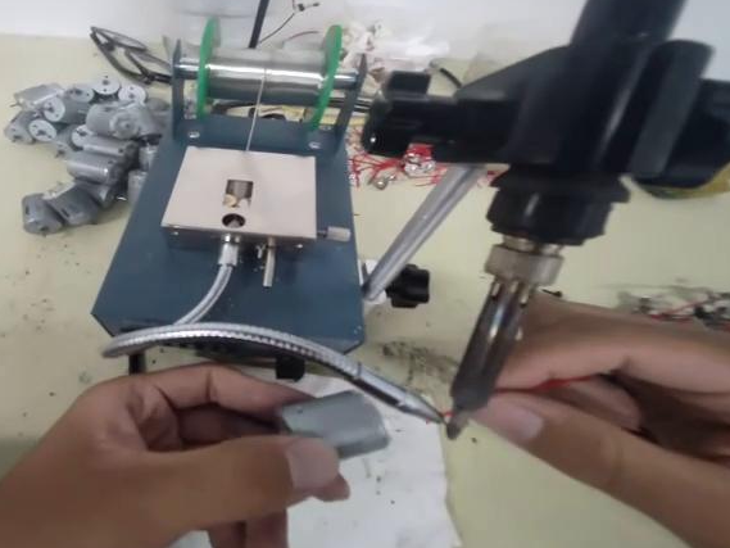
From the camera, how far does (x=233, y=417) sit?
17.3 centimetres

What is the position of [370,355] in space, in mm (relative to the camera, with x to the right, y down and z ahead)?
(0, 58, 258)

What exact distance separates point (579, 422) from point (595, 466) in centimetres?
1.3

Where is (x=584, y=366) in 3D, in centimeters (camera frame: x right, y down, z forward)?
(5.7, 3.3, 15.6)

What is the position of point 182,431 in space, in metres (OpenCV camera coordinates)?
(-0.070, 0.083, 0.167)

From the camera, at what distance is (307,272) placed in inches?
7.58

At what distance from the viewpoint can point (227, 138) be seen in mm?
221

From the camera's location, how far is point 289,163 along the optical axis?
19.1 cm

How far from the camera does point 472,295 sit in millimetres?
302

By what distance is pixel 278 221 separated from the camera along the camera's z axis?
172mm

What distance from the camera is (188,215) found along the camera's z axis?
0.160 m

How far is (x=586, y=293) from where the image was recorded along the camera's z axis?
326 millimetres

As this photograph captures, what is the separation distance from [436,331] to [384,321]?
2.9 cm

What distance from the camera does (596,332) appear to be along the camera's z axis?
157 mm
